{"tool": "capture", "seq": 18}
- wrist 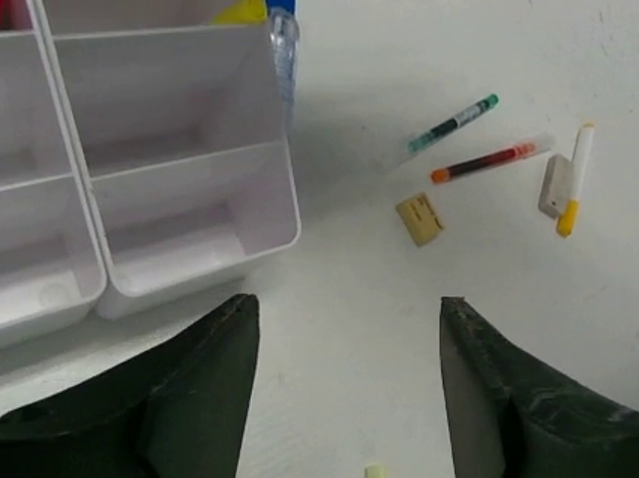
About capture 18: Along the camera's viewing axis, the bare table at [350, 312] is 38.3 cm out.
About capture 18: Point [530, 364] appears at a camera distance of 9.4 cm.
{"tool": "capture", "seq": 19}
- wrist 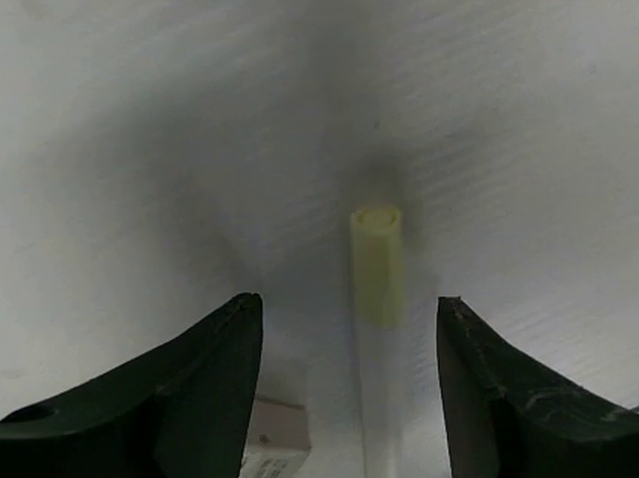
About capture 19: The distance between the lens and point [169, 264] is 14.6 cm.
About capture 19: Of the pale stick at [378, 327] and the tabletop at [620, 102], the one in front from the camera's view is the tabletop.
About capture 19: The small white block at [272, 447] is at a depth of 17.1 cm.
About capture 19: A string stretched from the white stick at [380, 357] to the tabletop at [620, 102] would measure 9.4 cm.
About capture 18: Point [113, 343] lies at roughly 32.1 cm from the camera.
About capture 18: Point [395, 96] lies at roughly 45.1 cm from the camera.
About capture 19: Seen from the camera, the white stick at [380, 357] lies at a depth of 17.3 cm.
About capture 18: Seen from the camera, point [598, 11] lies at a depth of 60.4 cm.
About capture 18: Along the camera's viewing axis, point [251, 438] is 33.5 cm out.
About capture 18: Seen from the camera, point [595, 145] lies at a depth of 53.9 cm.
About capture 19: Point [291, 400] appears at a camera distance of 18.1 cm.
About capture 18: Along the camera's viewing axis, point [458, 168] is 44.9 cm out.
